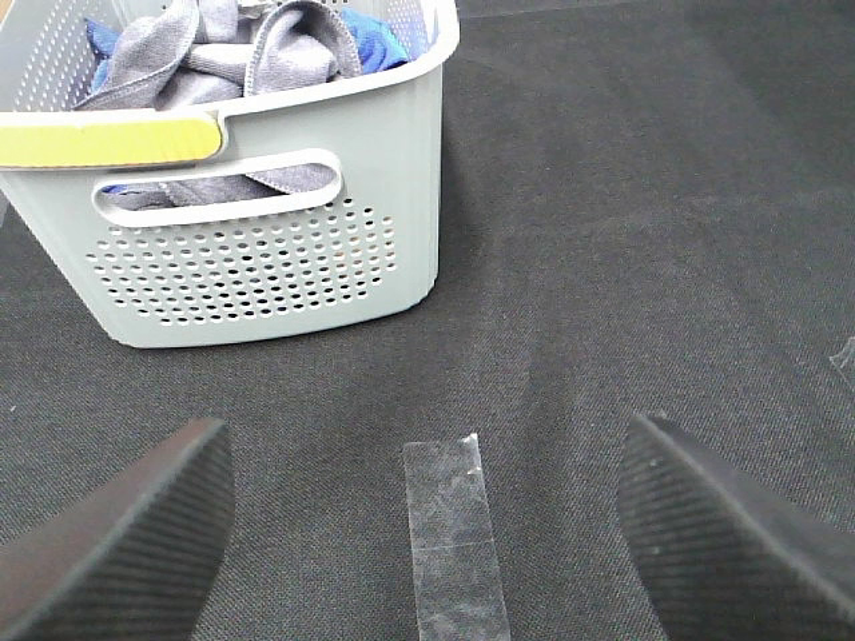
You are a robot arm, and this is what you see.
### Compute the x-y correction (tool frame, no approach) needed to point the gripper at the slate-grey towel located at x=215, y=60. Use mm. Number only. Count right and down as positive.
(-137, -59)

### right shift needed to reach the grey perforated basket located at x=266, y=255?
No

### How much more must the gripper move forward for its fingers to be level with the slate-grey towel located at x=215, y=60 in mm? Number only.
378

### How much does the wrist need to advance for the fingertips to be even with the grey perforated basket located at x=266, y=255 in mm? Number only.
256

